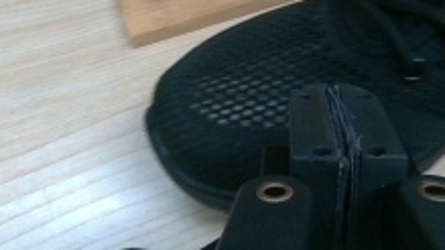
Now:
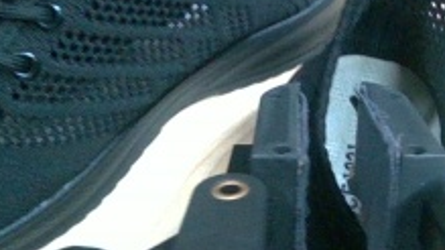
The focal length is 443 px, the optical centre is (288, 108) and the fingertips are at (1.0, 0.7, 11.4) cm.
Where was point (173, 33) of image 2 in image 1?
out of view
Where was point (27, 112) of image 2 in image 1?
[440, 82]
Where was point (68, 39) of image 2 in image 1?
out of view
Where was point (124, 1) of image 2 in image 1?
out of view
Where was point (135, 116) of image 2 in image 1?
out of view
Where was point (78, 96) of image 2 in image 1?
out of view
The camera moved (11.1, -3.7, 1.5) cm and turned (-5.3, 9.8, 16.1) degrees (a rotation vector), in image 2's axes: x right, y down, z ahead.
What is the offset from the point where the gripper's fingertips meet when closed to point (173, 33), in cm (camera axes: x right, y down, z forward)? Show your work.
Same point in image 1: out of view, so can't triangulate
Depth ≈ 16.7 cm
Right of the camera = (x - centre x) × depth / focal length = (173 - 288) × 16.7 / 443 = -4.3 cm
Down from the camera = (y - centre y) × depth / focal length = (33 - 108) × 16.7 / 443 = -2.8 cm
From the fingertips = (right, down, depth) - fingertips = (-4.3, -2.8, 16.7) - (1.0, 0.7, 11.4) = (-5.3, -3.5, 5.3) cm
Between the fingers? no
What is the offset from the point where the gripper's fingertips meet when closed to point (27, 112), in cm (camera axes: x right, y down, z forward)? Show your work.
Same point in image 1: (440, 82)
Lens distortion: small
Corrected for the turn = (440, 82) rotated by (5.3, -9.8, -16.1) degrees = (343, 13)
Disparity in x = 343 - 27 = 316 px
Pixels from centre = 343 - 288 = 55 px
Depth = (focal length × move right - pixels from centre × move ahead) / disparity = (443 × 11.1 - 55 × 1.5) / 316 = (4917.3 - 82.5) / 316 = 4834.8 / 316 = 15.3 cm
Right of the camera = (x - centre x) × depth / focal length = (27 - 288) × 15.3 / 443 = -9.0 cm
Down from the camera = (y - centre y) × depth / focal length = (112 - 108) × 15.3 / 443 = 0.1 cm
From the fingertips = (right, down, depth) - fingertips = (-9.0, 0.1, 15.3) - (1.0, 0.7, 11.4) = (-10.0, -0.6, 3.9) cm
Between the fingers? no
